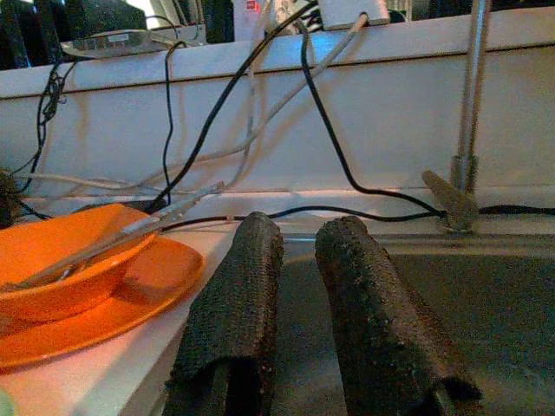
Question: From this vantage point, how far off is pixel (503, 160)?
(A) 16.2 inches
(B) 41.8 inches
(C) 26.0 inches
Answer: A

Question: Where along the depth axis is pixel (361, 287), counting from the camera?
(A) 2.8 inches
(B) 2.0 inches
Answer: A

Question: Who's closer to the camera, pixel (102, 29) or pixel (134, 47)?
(A) pixel (102, 29)
(B) pixel (134, 47)
Answer: B

Question: Estimate the distance between the camera and pixel (172, 84).
(A) 17.6 inches
(B) 11.1 inches
Answer: A

Question: Which is farther out, pixel (262, 159) or pixel (467, 110)?
(A) pixel (262, 159)
(B) pixel (467, 110)
Answer: A

Question: Pixel (102, 29) from pixel (467, 110), distance?
(A) 20.4 inches
(B) 29.6 inches
Answer: A

